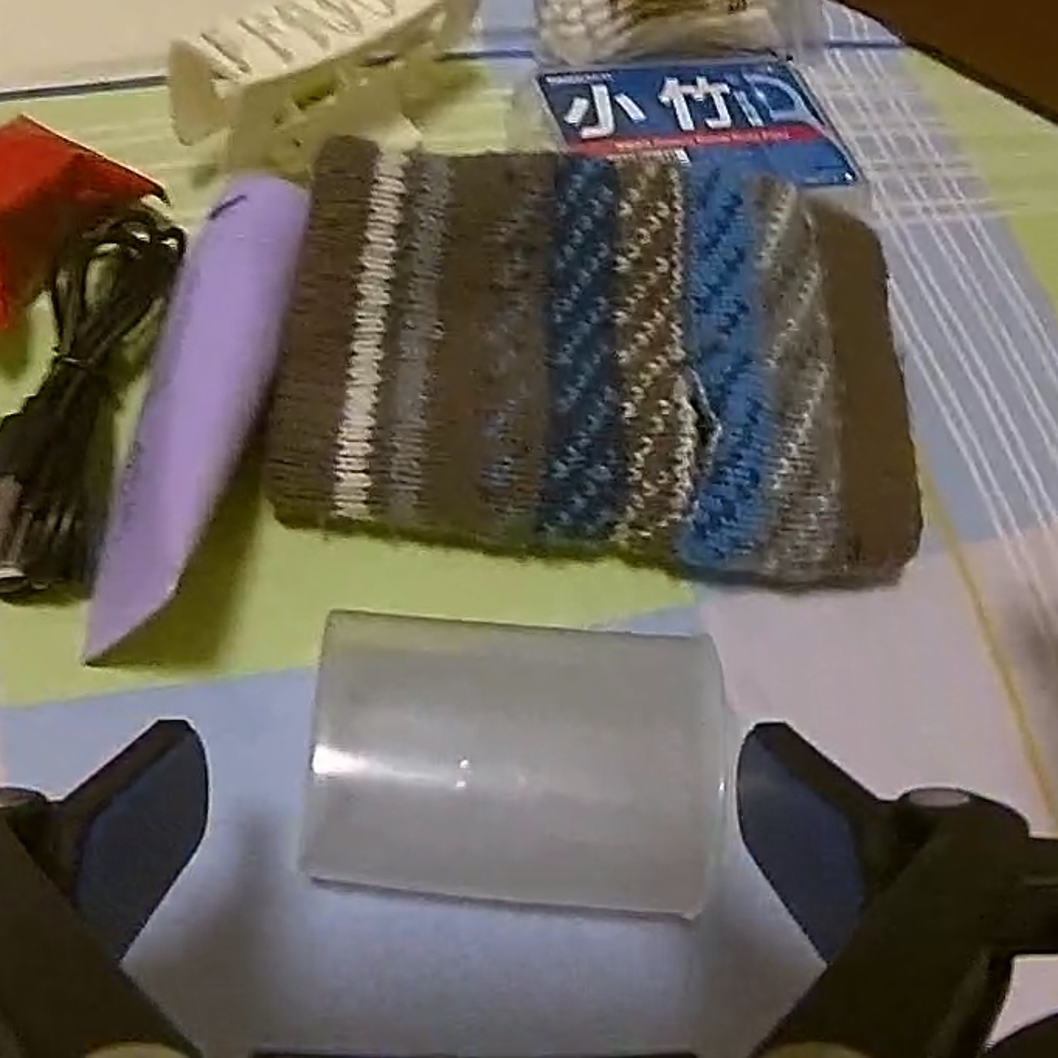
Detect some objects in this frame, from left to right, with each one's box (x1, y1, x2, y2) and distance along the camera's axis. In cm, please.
1. purple tube: [84, 175, 309, 664], 22.2 cm
2. striped knitted fabric: [265, 140, 920, 586], 24.1 cm
3. blue card: [535, 56, 859, 188], 29.0 cm

